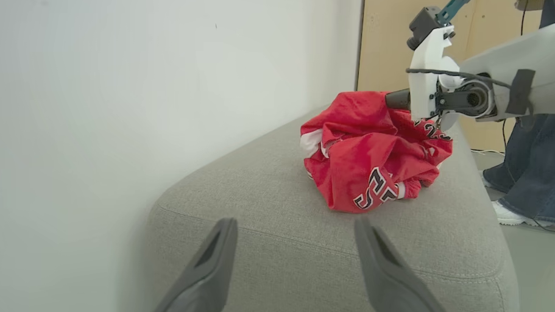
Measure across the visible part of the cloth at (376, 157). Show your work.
True size ≈ 17.3 cm
Edges: (331, 104), (411, 197)
Apparent size = √((411 − 331)² + (197 − 104)²) = 123 px
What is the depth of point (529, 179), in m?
0.96
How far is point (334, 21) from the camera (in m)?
1.25
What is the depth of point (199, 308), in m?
0.07
